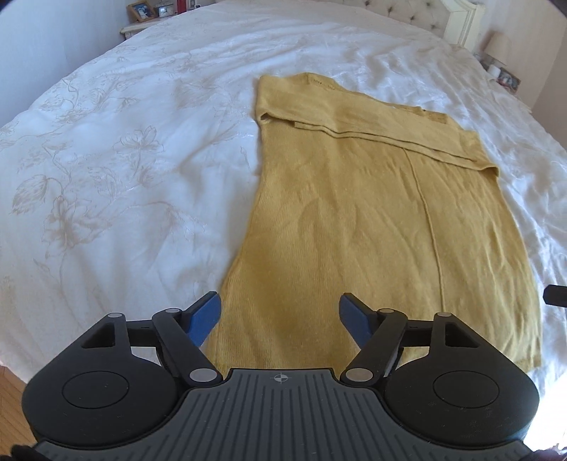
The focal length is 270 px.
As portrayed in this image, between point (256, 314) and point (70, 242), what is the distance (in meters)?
0.18

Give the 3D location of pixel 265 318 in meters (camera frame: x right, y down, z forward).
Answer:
(-0.010, 0.063, 0.195)

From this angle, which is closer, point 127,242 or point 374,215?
point 127,242

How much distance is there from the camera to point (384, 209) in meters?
0.28

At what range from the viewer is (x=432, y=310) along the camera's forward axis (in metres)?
0.22

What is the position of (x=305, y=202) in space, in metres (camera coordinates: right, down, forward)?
(0.027, -0.035, 0.269)

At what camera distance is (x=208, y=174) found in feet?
0.91

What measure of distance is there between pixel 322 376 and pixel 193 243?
186mm

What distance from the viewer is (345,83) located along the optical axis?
1.481 feet

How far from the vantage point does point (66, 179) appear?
21.8 centimetres

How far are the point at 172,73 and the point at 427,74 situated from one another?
0.75 metres

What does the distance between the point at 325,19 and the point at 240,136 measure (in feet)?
3.19

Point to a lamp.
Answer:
(497, 44)

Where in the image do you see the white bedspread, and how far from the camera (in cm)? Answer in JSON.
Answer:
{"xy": [124, 159], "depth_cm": 27.2}

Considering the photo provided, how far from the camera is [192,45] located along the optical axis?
520 mm

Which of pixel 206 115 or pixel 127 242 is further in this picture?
pixel 206 115

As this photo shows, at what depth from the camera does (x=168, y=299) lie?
19.0 centimetres

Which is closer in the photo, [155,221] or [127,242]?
[127,242]

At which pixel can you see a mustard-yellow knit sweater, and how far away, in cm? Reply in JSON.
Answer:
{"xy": [372, 219], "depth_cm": 26.5}

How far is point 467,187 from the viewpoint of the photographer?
0.32 m
